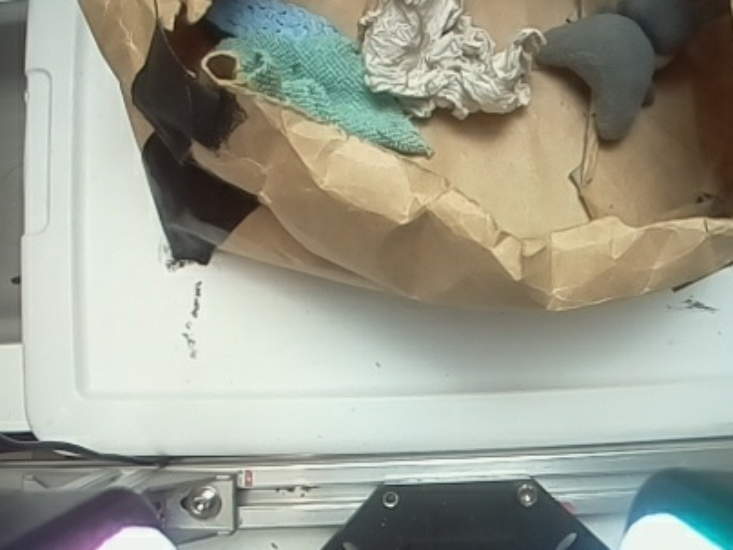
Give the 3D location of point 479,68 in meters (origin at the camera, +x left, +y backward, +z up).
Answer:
(-0.051, -0.274, 0.094)

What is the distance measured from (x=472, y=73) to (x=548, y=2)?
0.066 metres

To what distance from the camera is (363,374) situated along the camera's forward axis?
27.8cm

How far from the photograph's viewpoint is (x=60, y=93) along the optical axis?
0.301m

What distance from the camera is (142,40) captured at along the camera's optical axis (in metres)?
0.192

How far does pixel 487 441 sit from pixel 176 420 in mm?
146

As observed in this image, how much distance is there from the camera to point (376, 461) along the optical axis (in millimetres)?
276

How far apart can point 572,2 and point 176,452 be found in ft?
0.957

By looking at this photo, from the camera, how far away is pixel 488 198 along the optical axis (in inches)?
11.22

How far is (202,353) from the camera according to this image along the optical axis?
283 mm

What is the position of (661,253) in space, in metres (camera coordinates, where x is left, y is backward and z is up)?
(-0.094, -0.188, 0.007)

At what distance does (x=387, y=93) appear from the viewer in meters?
0.274

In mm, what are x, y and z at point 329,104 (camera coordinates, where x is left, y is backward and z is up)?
(17, -270, 76)

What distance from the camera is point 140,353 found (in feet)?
0.933

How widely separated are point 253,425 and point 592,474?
0.161 m

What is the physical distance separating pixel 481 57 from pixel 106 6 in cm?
15.9

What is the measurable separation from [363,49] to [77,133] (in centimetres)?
14.8

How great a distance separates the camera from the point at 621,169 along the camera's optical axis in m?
0.284
